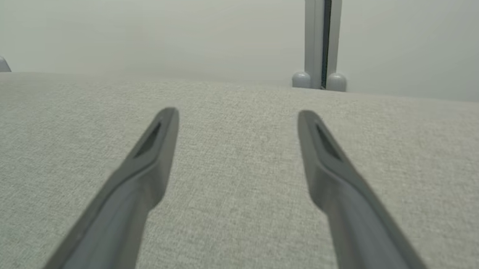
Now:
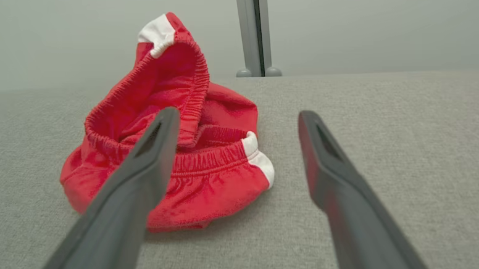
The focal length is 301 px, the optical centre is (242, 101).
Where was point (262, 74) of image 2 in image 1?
[322, 81]
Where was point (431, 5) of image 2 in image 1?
out of view
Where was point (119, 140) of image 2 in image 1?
hidden
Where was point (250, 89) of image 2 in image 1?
[328, 109]
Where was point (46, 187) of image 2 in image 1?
[58, 225]
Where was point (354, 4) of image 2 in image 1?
[452, 7]
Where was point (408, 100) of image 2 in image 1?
out of view
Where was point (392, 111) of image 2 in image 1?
out of view
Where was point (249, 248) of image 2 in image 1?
out of view
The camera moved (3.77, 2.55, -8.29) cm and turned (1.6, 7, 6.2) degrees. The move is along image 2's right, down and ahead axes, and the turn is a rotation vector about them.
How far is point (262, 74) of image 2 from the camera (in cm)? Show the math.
In image 1: (322, 81)
Lens distortion: small
Corrected for the turn = (322, 81) rotated by (-1.6, -7, -6.2) degrees = (282, 83)
Parallax in x = 282 - 262 = 20 px
Pixels from centre = 282 - 242 = 40 px
Depth = (focal length × move right - pixels from centre × move ahead) / parallax = (301 × 3.77 - 40 × (-8.29)) / 20 = (1134.77 - (-331.6)) / 20 = 1466.37 / 20 = 73.3 cm
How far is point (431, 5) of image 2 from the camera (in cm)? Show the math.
In image 1: out of view, so can't triangulate
Depth ≈ 57.6 cm
